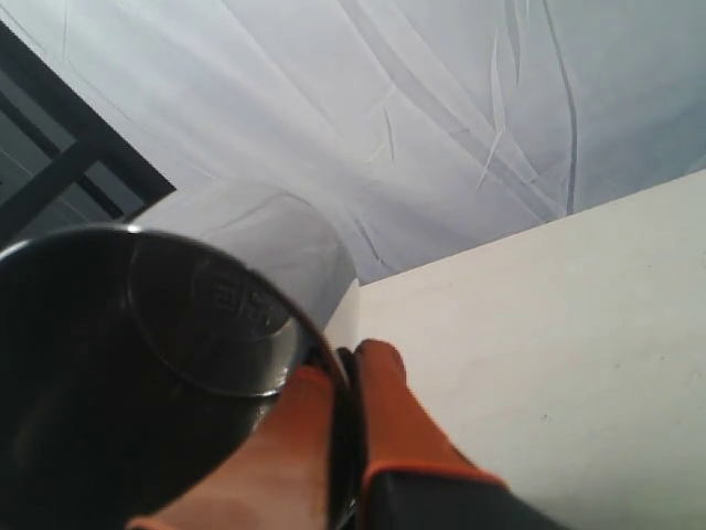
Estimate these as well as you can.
The range from the camera to the spot at pixel (x=653, y=499) is 29.4 centimetres.
Measured from the camera, the spot at pixel (x=237, y=51) is 62.9 centimetres away.
The camera sees the spot at pixel (x=258, y=156) at a depth of 72.3 centimetres.
Along the camera's viewing axis, the spot at pixel (x=458, y=208) is 65.9 centimetres out.
From the lens, the spot at pixel (x=448, y=354) is about 47.5 centimetres away.
